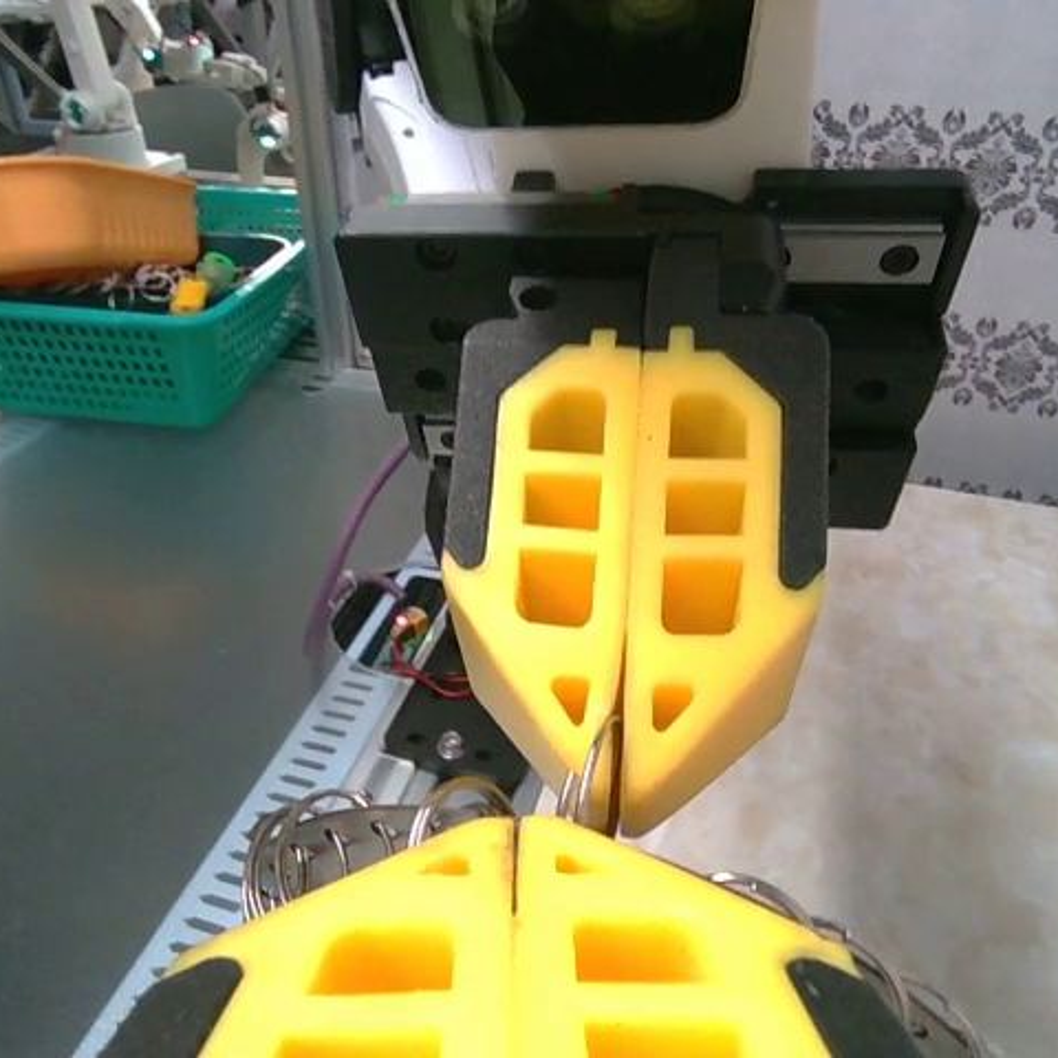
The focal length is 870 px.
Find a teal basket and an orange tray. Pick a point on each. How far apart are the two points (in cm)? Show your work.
Teal basket: at (113, 364), depth: about 63.6 cm
Orange tray: at (36, 219), depth: about 57.8 cm
Offset across the image: about 9.1 cm
Depth offset = 63.6 - 57.8 = 5.8 cm
Straight-line distance = sqrt(offset across the image^2 + depth offset^2) = sqrt(9.1^2 + 5.8^2) = 10.8 cm
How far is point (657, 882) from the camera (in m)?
0.07
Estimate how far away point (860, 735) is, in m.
0.44
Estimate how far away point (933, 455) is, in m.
0.69
